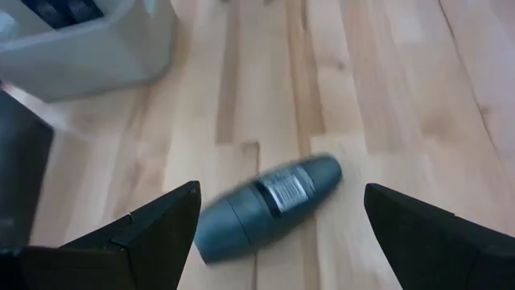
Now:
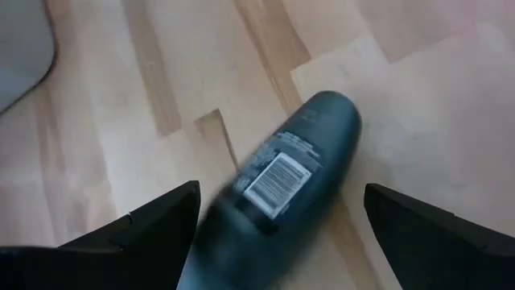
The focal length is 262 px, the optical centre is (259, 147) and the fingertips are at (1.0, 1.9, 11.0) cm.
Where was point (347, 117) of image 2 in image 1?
[334, 172]
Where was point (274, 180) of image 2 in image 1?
[285, 188]
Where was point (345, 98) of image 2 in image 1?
[336, 162]
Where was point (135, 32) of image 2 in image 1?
[225, 75]
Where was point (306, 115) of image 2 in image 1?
[311, 164]
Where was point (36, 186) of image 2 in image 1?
[113, 142]
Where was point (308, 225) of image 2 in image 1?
[295, 223]
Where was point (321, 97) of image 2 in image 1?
[323, 159]
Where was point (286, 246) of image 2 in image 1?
[280, 229]
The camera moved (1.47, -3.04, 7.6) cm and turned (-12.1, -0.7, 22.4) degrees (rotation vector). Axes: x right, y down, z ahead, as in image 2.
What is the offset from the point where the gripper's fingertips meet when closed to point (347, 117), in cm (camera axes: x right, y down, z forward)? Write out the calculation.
Same point in image 1: (334, 172)
Lens distortion: small
With the camera's turn undone = (334, 172) rotated by (12.1, 0.7, -22.4) degrees = (332, 86)
Parallax in y = 86 − 117 = -31 px
Pixels from centre = 86 − 147 = -61 px
Depth = (focal length × move down − pixels from centre × move ahead) / parallax = (262 × (-3.04) − (-61) × 7.6) / (-31) = (-796.48 − (-463.6)) / (-31) = -332.88 / (-31) = 10.7 cm
Right of the camera = (x − centre x) × depth / focal length = (347 − 259) × 10.7 / 262 = 3.6 cm
Down from the camera = (y − centre y) × depth / focal length = (117 − 147) × 10.7 / 262 = -1.2 cm
From the fingertips = (right, down, depth) − fingertips = (3.6, -1.2, 10.7) − (1.0, 1.9, 11.0) = (2.6, -3.1, -0.3) cm
Is that point where the fingertips would close? no
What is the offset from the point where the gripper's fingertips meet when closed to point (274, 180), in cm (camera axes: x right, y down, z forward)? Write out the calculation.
Same point in image 1: (285, 188)
Lens distortion: small
With the camera's turn undone = (285, 188) rotated by (12.1, 0.7, -22.4) degrees = (291, 120)
Parallax in y = 120 − 180 = -60 px
Pixels from centre = 120 − 147 = -27 px
Depth = (focal length × move down − pixels from centre × move ahead) / parallax = (262 × (-3.04) − (-27) × 7.6) / (-60) = (-796.48 − (-205.2)) / (-60) = -591.28 / (-60) = 9.9 cm
Right of the camera = (x − centre x) × depth / focal length = (274 − 259) × 9.9 / 262 = 0.6 cm
Down from the camera = (y − centre y) × depth / focal length = (180 − 147) × 9.9 / 262 = 1.2 cm
From the fingertips = (right, down, depth) − fingertips = (0.6, 1.2, 9.9) − (1.0, 1.9, 11.0) = (-0.4, -0.7, -1.1) cm
Is that point where the fingertips would close? maybe
